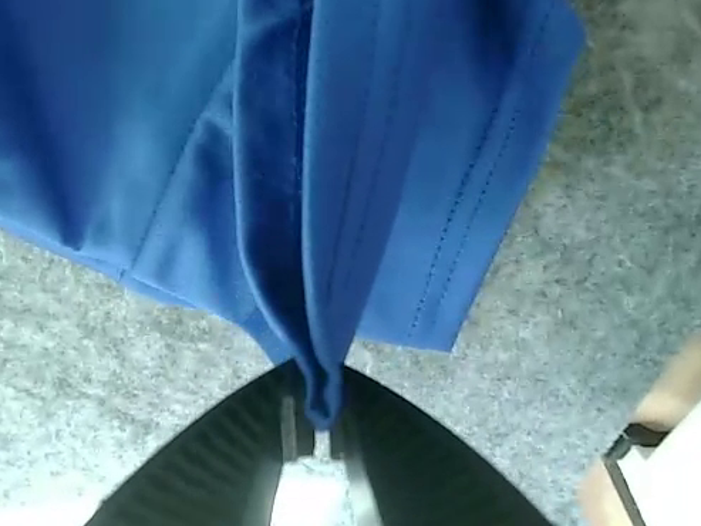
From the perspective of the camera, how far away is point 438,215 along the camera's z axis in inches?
7.16

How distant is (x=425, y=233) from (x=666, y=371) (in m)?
0.10

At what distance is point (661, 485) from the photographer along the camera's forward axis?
208 mm

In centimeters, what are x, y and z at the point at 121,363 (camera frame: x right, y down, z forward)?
(-7.2, 3.2, 20.3)

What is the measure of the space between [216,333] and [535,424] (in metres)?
0.11

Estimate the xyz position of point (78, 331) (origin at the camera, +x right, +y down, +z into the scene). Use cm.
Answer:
(-8.3, 2.1, 19.7)

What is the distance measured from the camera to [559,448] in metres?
0.22

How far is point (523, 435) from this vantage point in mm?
222

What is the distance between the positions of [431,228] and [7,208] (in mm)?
112

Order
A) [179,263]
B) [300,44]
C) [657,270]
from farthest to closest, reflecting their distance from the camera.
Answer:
[657,270] > [179,263] > [300,44]

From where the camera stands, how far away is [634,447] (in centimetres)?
22.8

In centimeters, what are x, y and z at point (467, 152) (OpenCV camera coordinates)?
(3.2, -3.0, 17.4)

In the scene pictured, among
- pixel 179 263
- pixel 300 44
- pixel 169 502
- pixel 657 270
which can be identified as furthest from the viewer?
pixel 657 270

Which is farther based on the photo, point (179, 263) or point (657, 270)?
point (657, 270)

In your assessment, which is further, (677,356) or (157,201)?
(677,356)

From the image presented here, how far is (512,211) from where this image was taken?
0.18 meters

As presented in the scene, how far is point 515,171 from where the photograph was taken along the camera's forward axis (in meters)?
0.18

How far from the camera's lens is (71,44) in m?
0.16

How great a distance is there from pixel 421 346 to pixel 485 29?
9.3 centimetres

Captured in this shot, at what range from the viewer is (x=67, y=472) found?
0.719 feet

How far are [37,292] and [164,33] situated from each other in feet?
0.28

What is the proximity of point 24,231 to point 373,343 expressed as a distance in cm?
10.6
